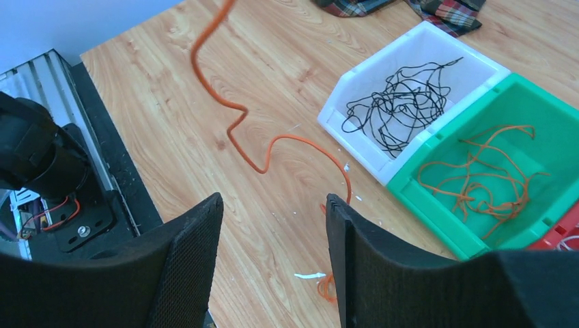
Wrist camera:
### how far away is the spot at (483, 171) from the camera in this shot
1: 13.7 in
2: 27.6 in
1

### Tell me how far it is between the spot at (503, 74) and the spot at (356, 257).
1: 7.6 in
2: 13.4 in
2

### Where along the depth axis is the spot at (82, 211), counting from the camera?
1: 14.8 in
2: 21.9 in
1

### Give the 3D distance separating the spot at (149, 265) and the spot at (453, 16).
1: 21.4 in
2: 10.0 in
3: 46.1 in
1

### the spot at (356, 257) or the spot at (453, 16) nearer to camera
1: the spot at (356, 257)
2: the spot at (453, 16)
1

### What's the z-distance of the spot at (149, 265) from the camera?
1: 1.6 in
2: 2.7 in
3: 4.8 in
4: 0.9 in
2

### Measure how far the spot at (110, 161) and the spot at (82, 211) are from each other.
1: 6.5 in
2: 21.8 in
3: 3.5 in
4: 11.9 in
3

